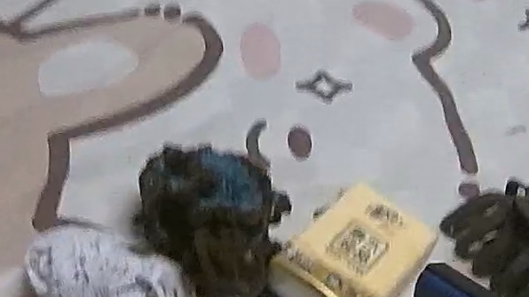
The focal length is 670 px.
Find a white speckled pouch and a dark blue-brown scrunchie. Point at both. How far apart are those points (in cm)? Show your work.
White speckled pouch: at (107, 279), depth ≈ 27.9 cm
Dark blue-brown scrunchie: at (211, 207), depth ≈ 27.1 cm
Offset across the image ≈ 5.5 cm
Depth offset = 27.9 − 27.1 = 0.8 cm
Total distance = √(offset across the image² + depth offset²) = √(5.5² + 0.8²) = 5.6 cm
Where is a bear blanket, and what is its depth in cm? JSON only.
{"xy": [19, 88], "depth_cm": 41.0}
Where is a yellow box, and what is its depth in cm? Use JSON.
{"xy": [352, 251], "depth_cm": 30.2}
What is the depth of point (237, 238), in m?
0.27
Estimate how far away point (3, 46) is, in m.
0.43
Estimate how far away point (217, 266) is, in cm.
27.0
